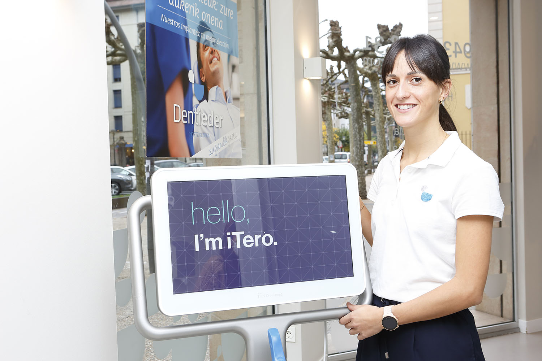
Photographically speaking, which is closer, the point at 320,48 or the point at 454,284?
the point at 454,284

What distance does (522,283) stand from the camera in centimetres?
420

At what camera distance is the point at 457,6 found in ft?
13.7

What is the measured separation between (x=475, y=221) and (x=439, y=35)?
3.27m

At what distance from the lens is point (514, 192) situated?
423 cm

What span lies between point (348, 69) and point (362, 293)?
2773 millimetres

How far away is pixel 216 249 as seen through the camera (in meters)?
1.10

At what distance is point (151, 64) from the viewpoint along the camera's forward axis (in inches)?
78.5

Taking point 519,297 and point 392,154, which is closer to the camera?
point 392,154

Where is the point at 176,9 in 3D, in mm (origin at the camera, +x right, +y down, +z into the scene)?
(-440, -797, 2170)

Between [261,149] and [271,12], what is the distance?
96 cm

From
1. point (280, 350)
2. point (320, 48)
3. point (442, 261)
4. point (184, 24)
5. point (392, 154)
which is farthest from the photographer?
point (320, 48)

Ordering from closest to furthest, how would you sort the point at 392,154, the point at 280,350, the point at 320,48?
the point at 280,350 → the point at 392,154 → the point at 320,48

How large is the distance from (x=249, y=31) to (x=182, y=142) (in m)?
1.13

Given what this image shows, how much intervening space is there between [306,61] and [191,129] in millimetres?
1332

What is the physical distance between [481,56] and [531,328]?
8.28 feet

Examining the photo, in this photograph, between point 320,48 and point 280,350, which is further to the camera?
point 320,48

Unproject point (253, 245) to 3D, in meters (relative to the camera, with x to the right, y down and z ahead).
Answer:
(-0.04, 0.16, 1.13)

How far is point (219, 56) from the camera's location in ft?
8.41

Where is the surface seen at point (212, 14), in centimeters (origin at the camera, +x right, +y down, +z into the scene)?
(-31, -89, 249)

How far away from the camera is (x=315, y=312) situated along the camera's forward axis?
1211 mm

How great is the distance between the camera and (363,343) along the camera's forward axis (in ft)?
4.83

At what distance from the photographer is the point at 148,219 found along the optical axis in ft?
6.54
